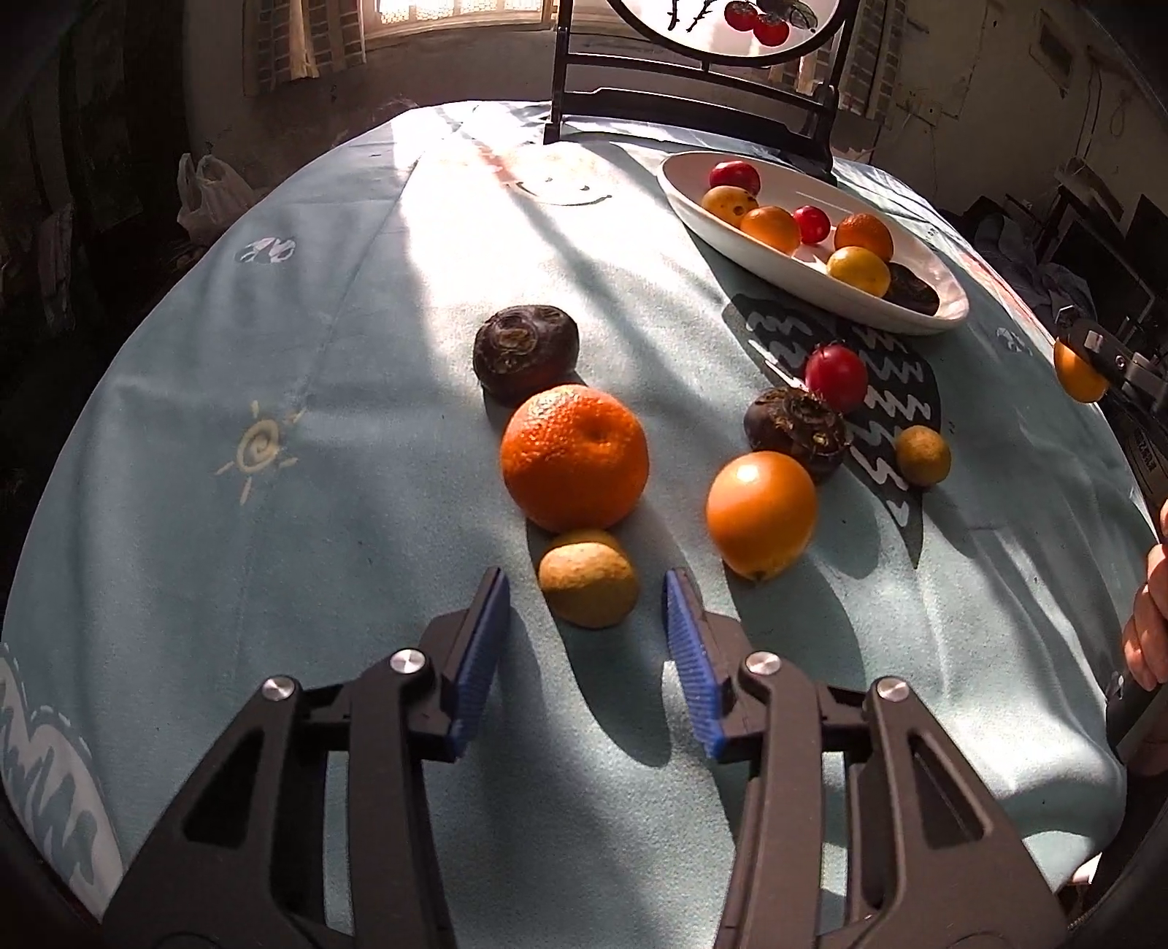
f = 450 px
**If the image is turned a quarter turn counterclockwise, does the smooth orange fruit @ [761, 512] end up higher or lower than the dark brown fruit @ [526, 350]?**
Higher.

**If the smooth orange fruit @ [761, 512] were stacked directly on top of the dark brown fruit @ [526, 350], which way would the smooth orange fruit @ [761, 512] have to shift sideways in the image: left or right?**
Left.

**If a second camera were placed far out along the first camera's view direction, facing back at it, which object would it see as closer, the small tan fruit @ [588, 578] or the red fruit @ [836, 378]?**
The red fruit.

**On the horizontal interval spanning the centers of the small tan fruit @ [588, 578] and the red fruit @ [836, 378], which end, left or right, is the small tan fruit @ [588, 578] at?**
Left.

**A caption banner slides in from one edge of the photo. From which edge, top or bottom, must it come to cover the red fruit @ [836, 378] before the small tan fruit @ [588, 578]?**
Top.

